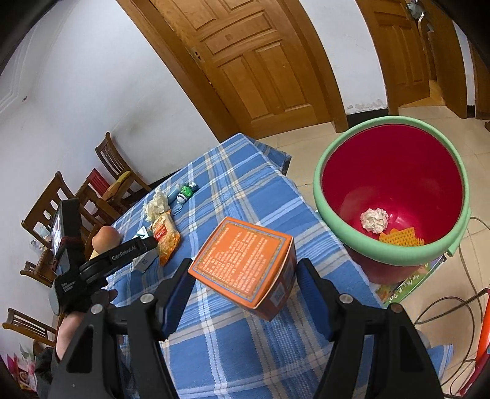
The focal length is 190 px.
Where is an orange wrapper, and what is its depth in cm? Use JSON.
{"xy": [401, 238], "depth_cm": 28.4}
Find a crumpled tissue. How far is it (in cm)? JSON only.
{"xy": [374, 219], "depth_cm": 35.8}
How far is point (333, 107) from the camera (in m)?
1.017
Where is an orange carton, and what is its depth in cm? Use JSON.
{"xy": [245, 259], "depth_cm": 9.6}
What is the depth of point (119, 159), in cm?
150.2
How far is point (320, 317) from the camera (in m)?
0.071
